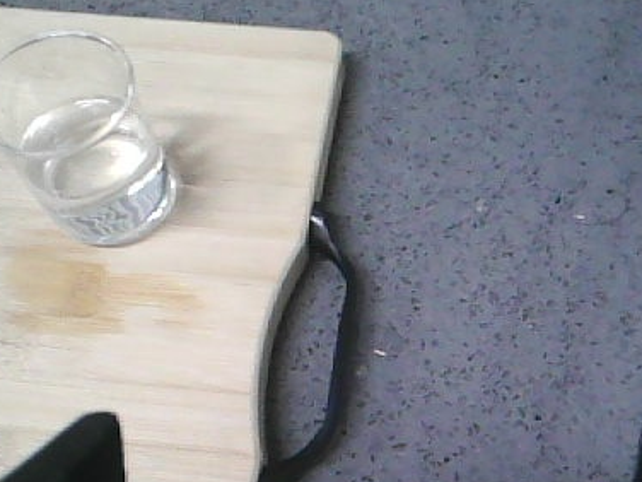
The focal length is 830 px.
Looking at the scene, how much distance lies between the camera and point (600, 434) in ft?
0.89

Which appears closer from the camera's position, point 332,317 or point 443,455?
point 443,455

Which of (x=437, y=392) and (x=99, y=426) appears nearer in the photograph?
(x=99, y=426)

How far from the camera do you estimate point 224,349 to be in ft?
0.92

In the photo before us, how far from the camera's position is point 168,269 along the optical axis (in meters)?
0.30

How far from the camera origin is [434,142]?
0.34 m

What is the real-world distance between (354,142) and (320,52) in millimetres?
39

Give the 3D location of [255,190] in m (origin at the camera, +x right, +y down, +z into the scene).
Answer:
(-0.024, -0.019, 0.311)

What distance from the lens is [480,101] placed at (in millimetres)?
345

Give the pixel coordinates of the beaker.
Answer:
(70,142)

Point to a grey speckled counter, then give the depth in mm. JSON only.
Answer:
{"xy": [606, 103], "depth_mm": 338}

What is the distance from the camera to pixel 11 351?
0.29m

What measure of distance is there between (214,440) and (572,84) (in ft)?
0.67

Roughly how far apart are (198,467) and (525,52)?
8.60 inches

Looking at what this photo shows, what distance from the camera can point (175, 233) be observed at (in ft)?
1.00

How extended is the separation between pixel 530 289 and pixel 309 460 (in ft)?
0.33

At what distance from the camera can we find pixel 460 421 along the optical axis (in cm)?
27.8

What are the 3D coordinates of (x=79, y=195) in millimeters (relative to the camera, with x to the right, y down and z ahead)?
(-78, -15, 279)

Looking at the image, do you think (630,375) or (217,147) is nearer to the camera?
(630,375)
